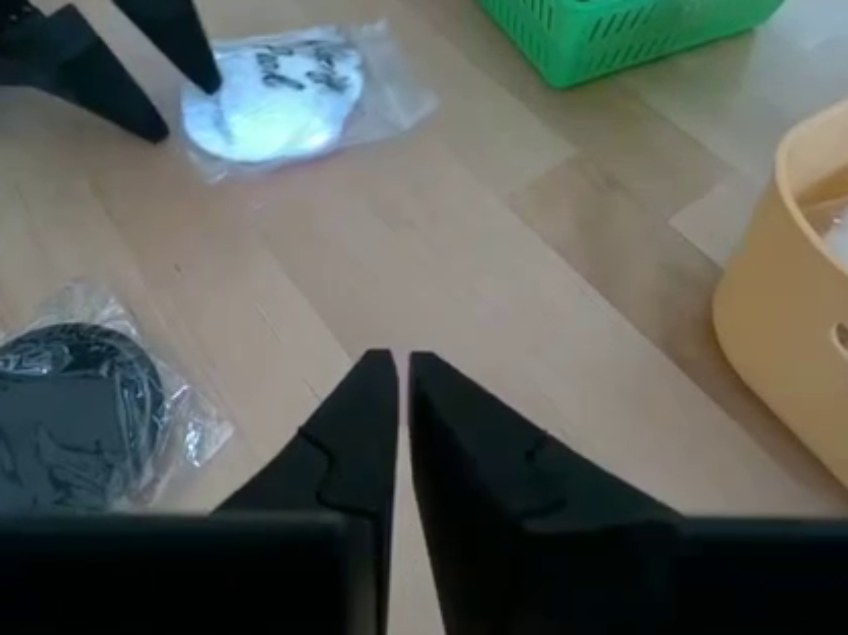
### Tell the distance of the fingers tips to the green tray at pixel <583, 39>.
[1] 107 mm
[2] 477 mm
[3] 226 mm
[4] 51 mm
3

